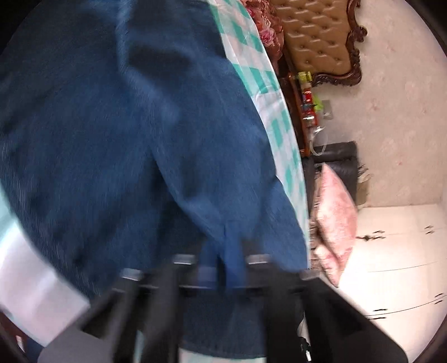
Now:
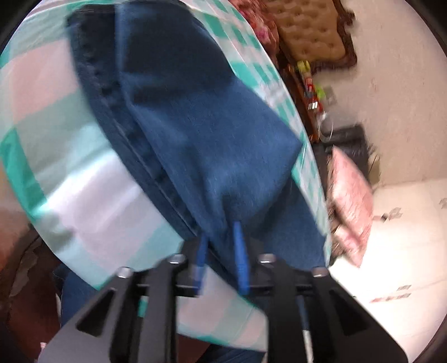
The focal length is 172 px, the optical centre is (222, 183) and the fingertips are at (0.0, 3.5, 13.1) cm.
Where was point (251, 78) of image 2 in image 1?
[245, 86]
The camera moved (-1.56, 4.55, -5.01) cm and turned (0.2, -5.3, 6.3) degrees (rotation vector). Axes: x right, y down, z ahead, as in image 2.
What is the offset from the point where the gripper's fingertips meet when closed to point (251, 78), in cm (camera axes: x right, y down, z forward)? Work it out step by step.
In image 1: (245, 86)
Lens distortion: too large to triangulate
Depth ≈ 26.7 cm
Right of the camera ≈ 5.2 cm
Down from the camera ≈ -19.0 cm
Offset = (right, down, depth) - fingertips = (5.2, -19.0, 26.7) - (0.0, 3.5, 13.1) = (5.2, -22.5, 13.6) cm
Between the fingers? no
